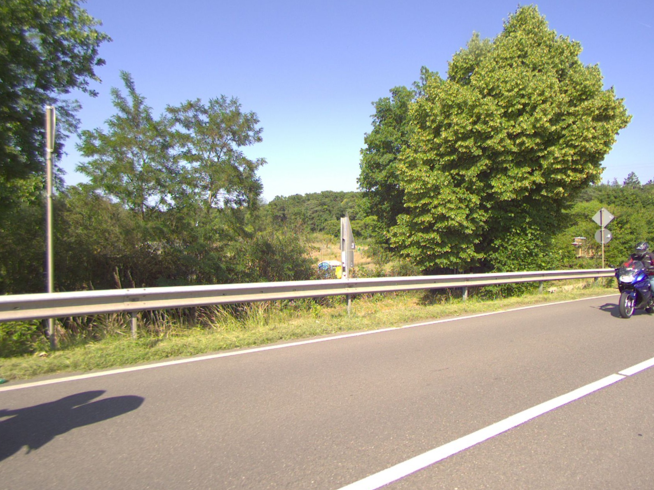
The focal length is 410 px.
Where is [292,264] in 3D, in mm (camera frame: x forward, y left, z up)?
(18475, 1582, -876)

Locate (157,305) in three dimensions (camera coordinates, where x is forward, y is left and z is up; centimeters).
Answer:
(302, 127, -44)

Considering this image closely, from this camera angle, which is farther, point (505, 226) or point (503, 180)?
point (505, 226)

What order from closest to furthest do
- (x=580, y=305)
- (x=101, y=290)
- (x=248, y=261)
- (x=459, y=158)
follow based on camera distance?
(x=101, y=290), (x=580, y=305), (x=459, y=158), (x=248, y=261)

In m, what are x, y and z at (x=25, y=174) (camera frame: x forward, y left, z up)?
(8.37, 6.31, 1.42)

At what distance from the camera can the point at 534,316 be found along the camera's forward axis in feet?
29.3

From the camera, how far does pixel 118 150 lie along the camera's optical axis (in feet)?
46.9

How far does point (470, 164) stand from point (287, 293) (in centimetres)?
1046

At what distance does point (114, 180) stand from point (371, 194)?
18.6m

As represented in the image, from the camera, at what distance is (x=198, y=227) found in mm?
15122

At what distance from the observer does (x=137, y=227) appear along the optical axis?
14.5m

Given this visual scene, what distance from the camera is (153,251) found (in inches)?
627

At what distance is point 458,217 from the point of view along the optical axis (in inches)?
581

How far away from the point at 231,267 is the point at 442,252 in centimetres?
889

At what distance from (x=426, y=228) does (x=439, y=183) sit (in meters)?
1.85

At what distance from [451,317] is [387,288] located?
148 cm

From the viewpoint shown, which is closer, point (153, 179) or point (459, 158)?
point (153, 179)

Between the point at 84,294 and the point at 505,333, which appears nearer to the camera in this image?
the point at 505,333

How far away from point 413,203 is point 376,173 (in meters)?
6.65

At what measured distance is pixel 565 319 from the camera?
8.60m

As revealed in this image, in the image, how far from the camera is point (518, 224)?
646 inches

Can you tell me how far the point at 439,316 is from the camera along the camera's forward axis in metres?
8.65

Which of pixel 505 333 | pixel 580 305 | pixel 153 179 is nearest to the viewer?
pixel 505 333
